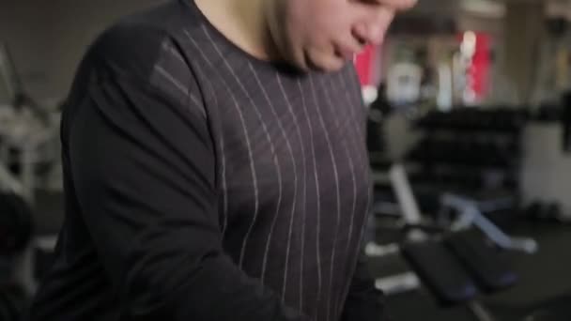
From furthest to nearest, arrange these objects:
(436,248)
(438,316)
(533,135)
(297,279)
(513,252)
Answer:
(533,135) → (513,252) → (438,316) → (436,248) → (297,279)

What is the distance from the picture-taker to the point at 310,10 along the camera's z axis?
0.63 meters

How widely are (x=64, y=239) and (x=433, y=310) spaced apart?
3.07 m

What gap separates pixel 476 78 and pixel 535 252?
17.7ft

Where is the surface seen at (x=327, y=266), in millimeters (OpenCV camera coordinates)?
(41, 103, 752)

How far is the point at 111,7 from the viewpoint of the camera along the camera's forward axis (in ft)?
5.89

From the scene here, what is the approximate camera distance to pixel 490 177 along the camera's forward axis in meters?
6.15

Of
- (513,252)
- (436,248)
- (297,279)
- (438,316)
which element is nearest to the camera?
(297,279)

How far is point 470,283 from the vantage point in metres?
2.21

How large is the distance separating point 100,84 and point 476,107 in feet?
22.4

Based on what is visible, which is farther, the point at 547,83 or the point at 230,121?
the point at 547,83

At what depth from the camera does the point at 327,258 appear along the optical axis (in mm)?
750

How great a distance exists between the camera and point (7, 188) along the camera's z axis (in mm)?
3068

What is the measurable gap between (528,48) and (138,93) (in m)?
9.00

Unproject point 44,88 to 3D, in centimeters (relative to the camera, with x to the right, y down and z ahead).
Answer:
(-93, -28, 300)

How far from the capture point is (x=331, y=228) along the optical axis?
2.44 ft

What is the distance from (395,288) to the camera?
3.79 m

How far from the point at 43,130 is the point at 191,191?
2977mm

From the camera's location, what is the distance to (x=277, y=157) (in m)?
0.66

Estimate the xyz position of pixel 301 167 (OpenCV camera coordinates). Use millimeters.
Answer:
(15, 6, 688)

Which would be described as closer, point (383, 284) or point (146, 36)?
point (146, 36)

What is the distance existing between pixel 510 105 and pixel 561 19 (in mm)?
1420

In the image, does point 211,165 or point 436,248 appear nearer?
point 211,165
